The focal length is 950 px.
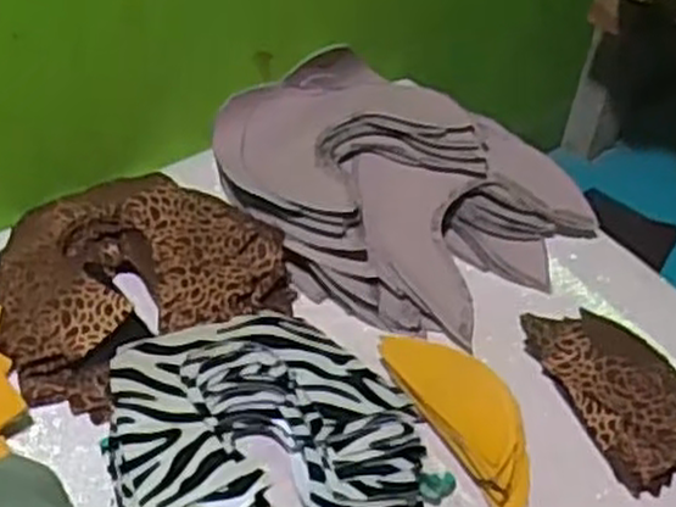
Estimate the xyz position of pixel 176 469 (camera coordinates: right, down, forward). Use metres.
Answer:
(-0.086, 0.115, 0.503)

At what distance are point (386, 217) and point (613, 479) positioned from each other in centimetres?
23.5

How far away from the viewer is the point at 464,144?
27.87 inches

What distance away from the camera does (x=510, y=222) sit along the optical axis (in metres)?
0.704

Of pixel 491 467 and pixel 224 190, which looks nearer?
pixel 491 467

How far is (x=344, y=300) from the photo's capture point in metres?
0.655

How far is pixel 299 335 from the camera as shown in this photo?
23.14 inches

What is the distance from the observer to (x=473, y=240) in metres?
0.707

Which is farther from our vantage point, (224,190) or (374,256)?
(224,190)

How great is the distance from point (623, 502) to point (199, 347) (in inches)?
10.70

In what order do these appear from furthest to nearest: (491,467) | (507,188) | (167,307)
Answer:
(507,188), (167,307), (491,467)

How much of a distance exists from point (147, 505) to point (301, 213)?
239mm

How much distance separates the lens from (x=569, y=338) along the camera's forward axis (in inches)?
25.15

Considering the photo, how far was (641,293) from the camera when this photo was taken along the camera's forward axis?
680 millimetres

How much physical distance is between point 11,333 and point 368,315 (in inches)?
9.27

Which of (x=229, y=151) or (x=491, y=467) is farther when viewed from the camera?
(x=229, y=151)

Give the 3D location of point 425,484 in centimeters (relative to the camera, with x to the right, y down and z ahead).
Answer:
(5.1, 13.5, 55.5)

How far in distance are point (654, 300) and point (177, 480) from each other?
0.367 metres

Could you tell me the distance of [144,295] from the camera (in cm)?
65.7

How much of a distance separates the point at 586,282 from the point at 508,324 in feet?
0.257

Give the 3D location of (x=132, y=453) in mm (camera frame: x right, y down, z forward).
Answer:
(-112, 109, 513)

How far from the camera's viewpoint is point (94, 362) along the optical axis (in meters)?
0.592

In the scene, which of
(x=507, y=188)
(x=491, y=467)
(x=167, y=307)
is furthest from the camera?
(x=507, y=188)
